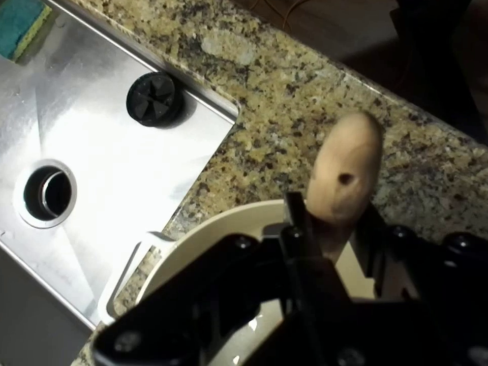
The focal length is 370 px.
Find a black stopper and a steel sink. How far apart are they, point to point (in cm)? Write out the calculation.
Black stopper: at (152, 99), depth: about 55.3 cm
Steel sink: at (86, 153), depth: about 60.0 cm
Offset across the image: about 14.2 cm
Depth offset = 60.0 - 55.3 = 4.7 cm
Distance = sqrt(offset across the image^2 + depth offset^2) = sqrt(14.2^2 + 4.7^2) = 15.0 cm
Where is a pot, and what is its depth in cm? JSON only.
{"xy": [218, 220], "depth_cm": 26.7}
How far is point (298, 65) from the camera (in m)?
0.38
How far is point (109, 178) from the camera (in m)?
0.59
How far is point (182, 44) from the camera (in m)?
0.40
